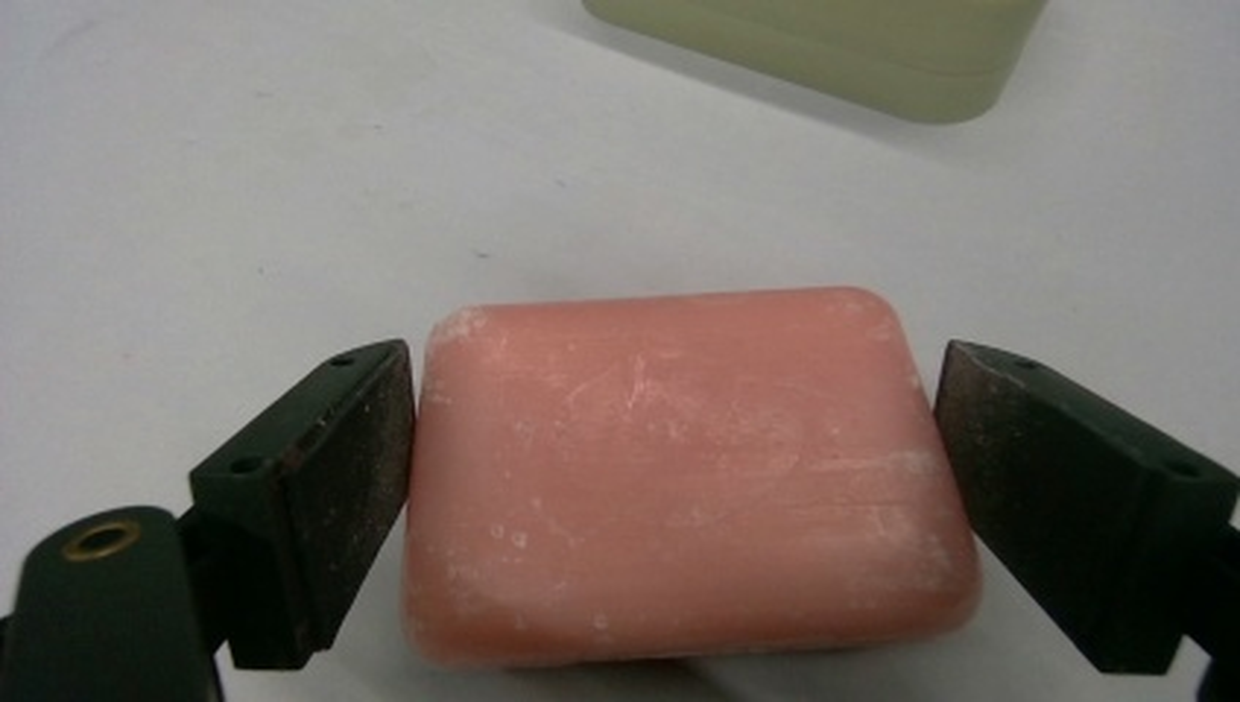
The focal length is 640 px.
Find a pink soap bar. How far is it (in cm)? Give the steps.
Location: (682, 492)
Opposite edges: (413, 490), (944, 462)
Size in pixels = sqrt((944 - 413)**2 + (490 - 462)**2) = 532 px
Real size ~ 6.6 cm
Depth = focal length * real size / size in pixels = 640 * 6.6 / 532 = 7.9 cm
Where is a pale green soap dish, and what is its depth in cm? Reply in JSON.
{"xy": [913, 57], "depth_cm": 14.9}
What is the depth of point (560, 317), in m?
0.090
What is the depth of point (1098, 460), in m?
0.065
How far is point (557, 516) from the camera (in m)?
0.075
